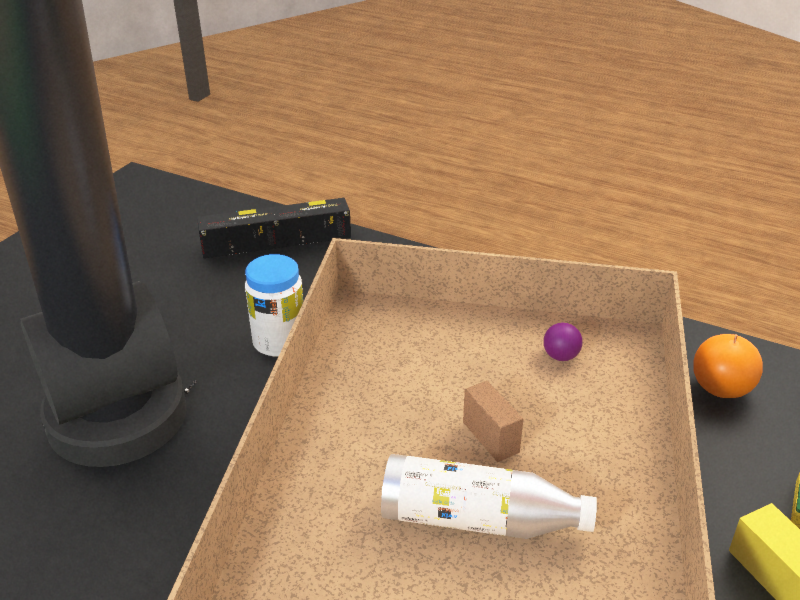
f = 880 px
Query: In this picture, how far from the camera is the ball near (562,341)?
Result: About 0.950 m.
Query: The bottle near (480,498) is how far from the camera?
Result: About 0.755 m.
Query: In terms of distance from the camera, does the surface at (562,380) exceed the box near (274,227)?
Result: No.
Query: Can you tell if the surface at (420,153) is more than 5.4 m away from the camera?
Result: No.
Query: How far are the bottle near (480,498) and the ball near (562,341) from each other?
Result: About 0.255 m.
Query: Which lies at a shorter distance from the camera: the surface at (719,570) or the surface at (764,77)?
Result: The surface at (719,570).
